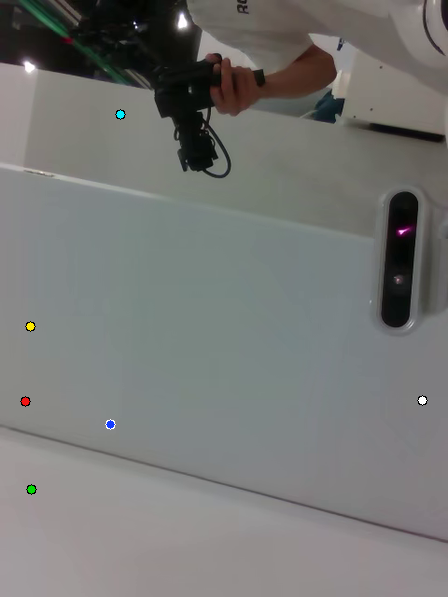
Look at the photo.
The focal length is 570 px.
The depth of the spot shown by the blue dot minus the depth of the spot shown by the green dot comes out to five inches.
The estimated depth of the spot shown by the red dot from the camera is thirty-four inches.
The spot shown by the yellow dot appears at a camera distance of thirty-four inches.
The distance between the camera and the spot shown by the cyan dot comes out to seventy-four inches.
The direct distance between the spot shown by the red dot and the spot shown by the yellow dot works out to five inches.
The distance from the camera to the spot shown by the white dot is thirty-one inches.
